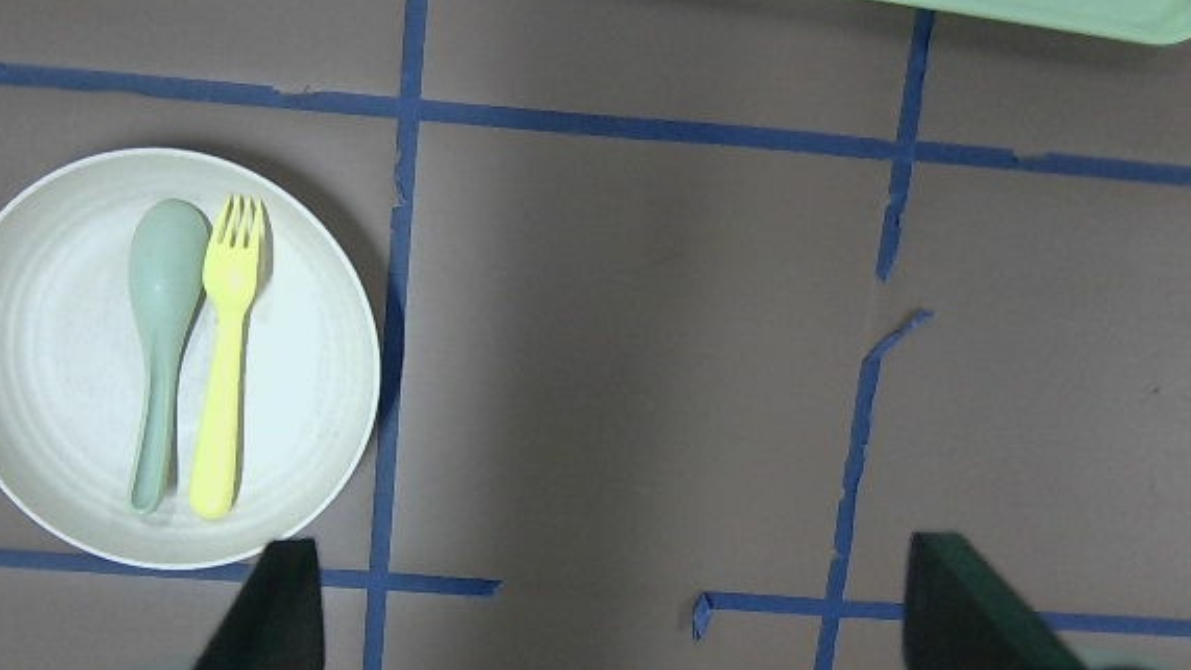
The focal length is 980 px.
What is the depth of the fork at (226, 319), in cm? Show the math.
Actual span ≈ 15.6 cm
Endpoints: (205, 516), (240, 196)
Span in the image = √((240 - 205)² + (516 - 196)²) = 322 px
Distance = focal length × actual span / span in the image = 980 × 15.6 / 322 = 47.5 cm
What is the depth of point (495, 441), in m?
0.493
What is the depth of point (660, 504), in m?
0.502
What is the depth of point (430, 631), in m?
0.510
